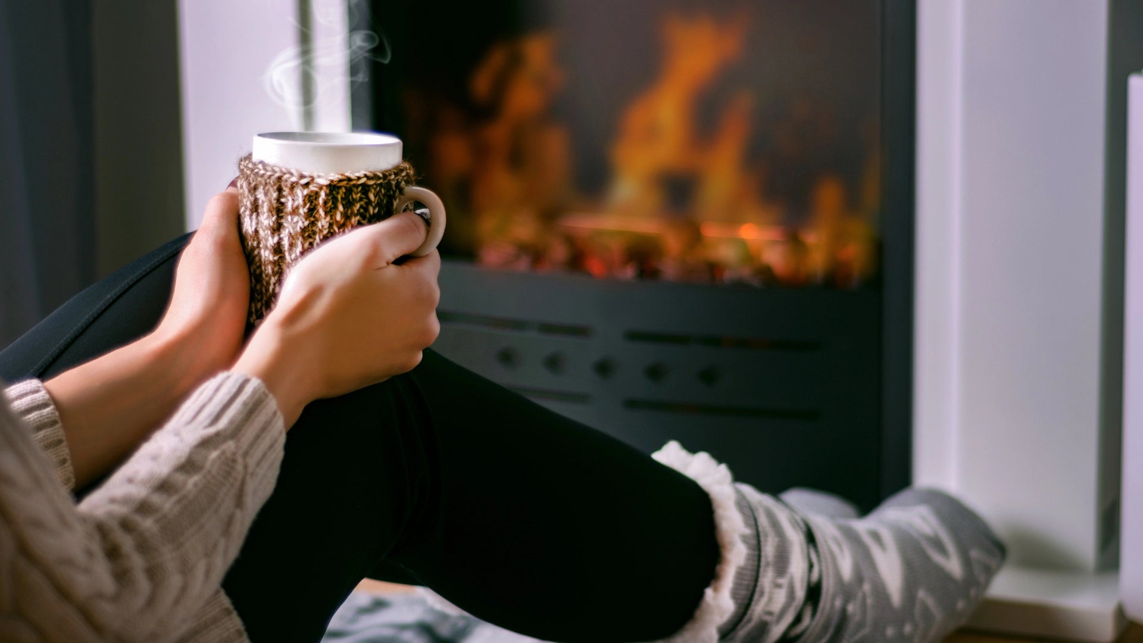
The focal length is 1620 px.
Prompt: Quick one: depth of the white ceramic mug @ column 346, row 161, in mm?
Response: 913 mm

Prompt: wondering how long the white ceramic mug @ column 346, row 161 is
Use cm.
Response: 11.2 cm

